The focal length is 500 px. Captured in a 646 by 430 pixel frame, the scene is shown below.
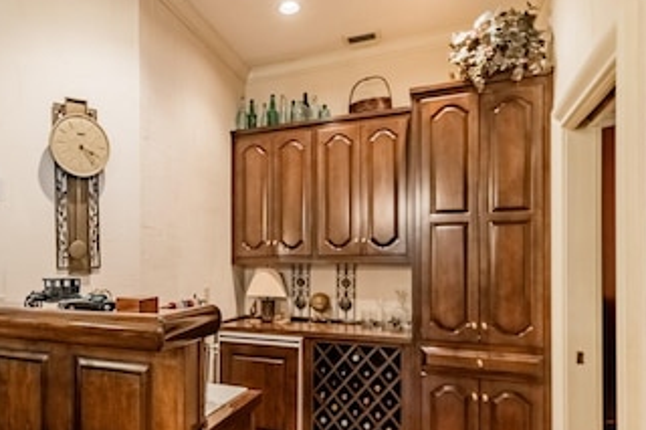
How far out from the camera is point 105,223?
2529 mm

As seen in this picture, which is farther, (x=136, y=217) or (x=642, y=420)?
(x=136, y=217)

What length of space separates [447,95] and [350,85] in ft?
3.71

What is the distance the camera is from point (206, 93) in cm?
372

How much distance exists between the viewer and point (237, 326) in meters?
3.61

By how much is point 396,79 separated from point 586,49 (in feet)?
6.34

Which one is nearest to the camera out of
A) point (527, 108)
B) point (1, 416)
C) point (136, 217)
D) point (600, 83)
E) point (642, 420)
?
point (1, 416)

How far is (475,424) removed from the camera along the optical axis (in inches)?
121

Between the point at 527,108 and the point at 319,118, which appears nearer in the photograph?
the point at 527,108

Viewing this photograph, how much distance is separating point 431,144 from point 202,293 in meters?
1.77

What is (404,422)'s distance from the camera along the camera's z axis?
10.5 feet

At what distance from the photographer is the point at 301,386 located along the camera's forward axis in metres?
3.40

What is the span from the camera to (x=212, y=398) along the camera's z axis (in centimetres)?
143

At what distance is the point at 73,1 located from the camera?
2504 mm

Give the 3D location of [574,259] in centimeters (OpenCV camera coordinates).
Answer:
(115, 24, 280)

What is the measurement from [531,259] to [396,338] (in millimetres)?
869

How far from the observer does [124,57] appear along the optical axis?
8.92 ft

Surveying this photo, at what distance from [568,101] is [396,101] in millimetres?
1651

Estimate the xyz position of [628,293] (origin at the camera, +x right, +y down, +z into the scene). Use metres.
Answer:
(0.88, 0.26, 1.77)

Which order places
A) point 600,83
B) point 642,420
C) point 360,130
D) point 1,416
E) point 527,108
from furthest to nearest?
point 360,130 → point 527,108 → point 600,83 → point 642,420 → point 1,416

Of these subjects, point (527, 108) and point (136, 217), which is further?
point (527, 108)

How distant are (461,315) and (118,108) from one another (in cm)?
230

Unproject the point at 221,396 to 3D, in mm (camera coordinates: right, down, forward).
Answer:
(-319, 561, 1467)
